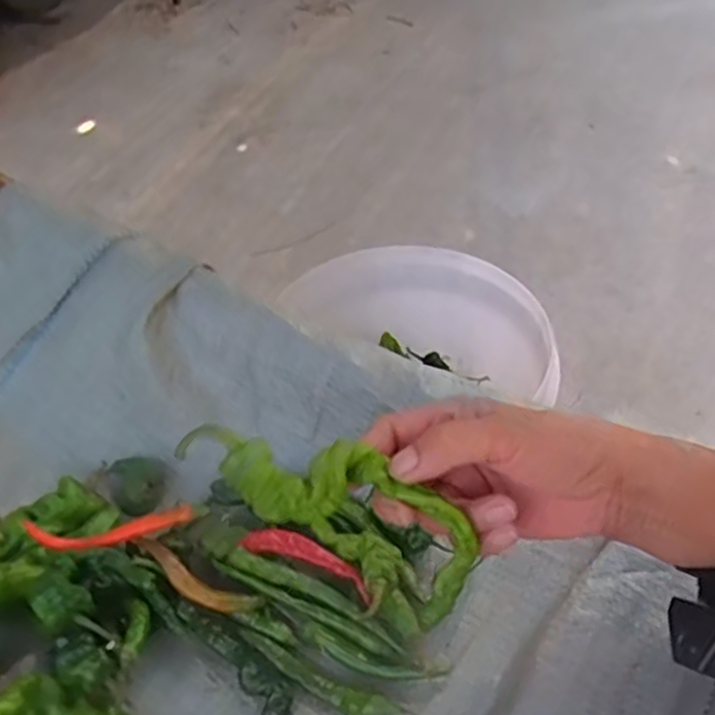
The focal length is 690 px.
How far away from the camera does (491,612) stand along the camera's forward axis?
0.42 m

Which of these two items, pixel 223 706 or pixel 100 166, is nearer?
pixel 223 706

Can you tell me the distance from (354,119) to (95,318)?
1590 millimetres

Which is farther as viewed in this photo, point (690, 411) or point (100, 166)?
point (100, 166)

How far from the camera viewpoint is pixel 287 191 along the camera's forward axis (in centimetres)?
151.8

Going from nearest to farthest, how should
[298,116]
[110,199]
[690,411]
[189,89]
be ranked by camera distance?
[690,411] → [110,199] → [298,116] → [189,89]

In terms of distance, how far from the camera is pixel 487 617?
0.42 metres

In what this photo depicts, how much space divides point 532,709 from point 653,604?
95 mm

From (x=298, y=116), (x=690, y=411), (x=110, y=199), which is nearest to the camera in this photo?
(x=690, y=411)

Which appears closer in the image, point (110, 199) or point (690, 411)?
point (690, 411)

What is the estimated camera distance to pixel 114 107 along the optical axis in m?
2.01

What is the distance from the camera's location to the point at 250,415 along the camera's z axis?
1.604ft

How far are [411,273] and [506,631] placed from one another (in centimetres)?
37.9

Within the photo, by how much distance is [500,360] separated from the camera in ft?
2.22

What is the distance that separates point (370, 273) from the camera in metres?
0.71

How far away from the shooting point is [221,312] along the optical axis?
1.582 ft

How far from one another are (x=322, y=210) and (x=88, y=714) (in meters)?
1.22

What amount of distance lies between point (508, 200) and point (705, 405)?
0.64 metres

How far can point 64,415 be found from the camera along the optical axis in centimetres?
49.3

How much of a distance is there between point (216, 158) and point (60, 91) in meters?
0.82

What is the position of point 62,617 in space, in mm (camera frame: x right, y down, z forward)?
(-157, 139, 367)

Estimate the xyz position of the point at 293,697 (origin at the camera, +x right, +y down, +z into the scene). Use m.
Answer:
(-0.036, 0.193, 0.391)

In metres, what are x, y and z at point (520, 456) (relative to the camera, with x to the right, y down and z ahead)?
(0.076, 0.046, 0.323)
